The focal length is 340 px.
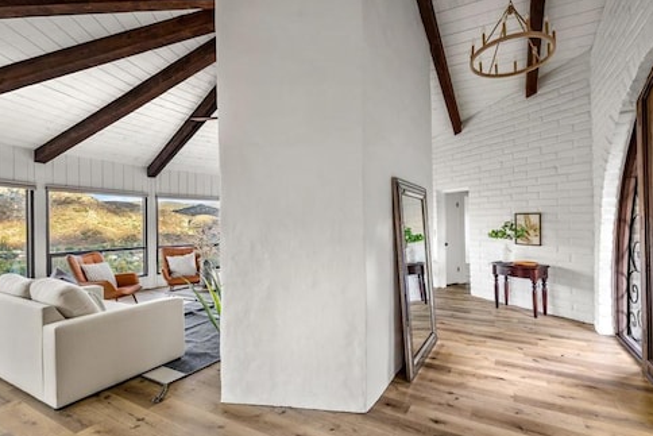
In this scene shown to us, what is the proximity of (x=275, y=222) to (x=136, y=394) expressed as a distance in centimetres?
173

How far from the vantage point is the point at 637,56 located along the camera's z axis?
2351 millimetres

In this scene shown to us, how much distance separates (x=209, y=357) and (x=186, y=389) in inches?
23.7

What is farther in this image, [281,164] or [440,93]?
[440,93]

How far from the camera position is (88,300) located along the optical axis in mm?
2997

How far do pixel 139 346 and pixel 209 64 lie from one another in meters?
3.29

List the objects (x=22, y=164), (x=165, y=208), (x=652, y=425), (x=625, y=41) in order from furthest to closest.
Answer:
(x=165, y=208)
(x=22, y=164)
(x=625, y=41)
(x=652, y=425)

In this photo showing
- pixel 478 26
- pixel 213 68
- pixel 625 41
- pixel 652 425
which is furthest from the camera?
pixel 213 68

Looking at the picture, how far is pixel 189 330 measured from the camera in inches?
170

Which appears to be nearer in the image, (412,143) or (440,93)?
(412,143)

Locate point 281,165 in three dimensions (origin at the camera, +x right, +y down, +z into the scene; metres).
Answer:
(-0.30, -0.37, 2.47)

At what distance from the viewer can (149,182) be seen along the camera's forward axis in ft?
23.9

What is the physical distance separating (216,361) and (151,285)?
4.57 meters

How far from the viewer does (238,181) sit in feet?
8.38

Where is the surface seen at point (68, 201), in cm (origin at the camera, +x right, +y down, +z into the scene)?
(-427, -28, 634)

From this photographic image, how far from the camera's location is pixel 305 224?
2.42 m

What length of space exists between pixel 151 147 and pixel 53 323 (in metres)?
4.59

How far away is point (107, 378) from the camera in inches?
114

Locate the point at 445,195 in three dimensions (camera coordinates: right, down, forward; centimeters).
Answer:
(231, -44, 629)

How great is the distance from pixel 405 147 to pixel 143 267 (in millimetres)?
6159

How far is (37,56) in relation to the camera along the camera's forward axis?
400 centimetres

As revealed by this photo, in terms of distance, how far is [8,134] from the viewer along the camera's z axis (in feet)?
17.5

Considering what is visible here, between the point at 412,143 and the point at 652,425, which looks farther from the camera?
the point at 412,143
